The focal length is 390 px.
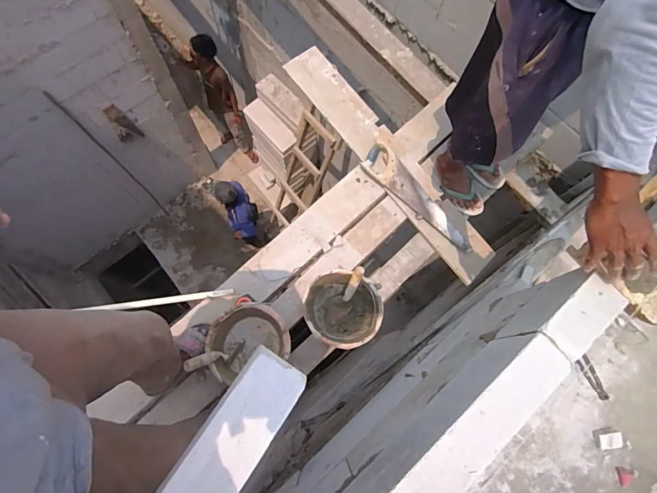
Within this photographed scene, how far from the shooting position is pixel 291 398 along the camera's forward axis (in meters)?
0.491

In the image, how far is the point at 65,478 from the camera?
0.459 m

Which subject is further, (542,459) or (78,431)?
(542,459)

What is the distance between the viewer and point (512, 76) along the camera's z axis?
0.850 m

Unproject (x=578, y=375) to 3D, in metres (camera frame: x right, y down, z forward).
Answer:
(0.914, 0.473, 1.422)

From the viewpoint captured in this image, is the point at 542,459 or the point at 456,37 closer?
the point at 542,459

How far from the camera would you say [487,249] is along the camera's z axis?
4.839 feet

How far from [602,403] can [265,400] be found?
4.778 feet

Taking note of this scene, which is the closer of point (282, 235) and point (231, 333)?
point (231, 333)

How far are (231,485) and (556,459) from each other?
134.8 cm

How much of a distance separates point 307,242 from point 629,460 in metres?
1.360

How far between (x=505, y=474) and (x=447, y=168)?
1104mm

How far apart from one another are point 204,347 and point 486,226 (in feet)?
6.054

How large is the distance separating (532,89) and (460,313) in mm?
753

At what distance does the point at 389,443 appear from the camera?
766 millimetres

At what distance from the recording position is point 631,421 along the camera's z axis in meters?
1.387

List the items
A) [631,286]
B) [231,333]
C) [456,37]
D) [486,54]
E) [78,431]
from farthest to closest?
[456,37] > [231,333] > [486,54] > [631,286] > [78,431]

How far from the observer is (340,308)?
136.1 centimetres

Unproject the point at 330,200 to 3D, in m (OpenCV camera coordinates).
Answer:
(0.008, -0.182, 1.517)

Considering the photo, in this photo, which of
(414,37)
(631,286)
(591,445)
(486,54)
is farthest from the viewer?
(414,37)

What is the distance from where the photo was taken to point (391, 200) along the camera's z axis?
1.493 meters

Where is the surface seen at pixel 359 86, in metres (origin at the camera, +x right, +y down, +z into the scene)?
(0.203, -1.068, 2.585)

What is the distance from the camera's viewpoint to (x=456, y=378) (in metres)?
0.790
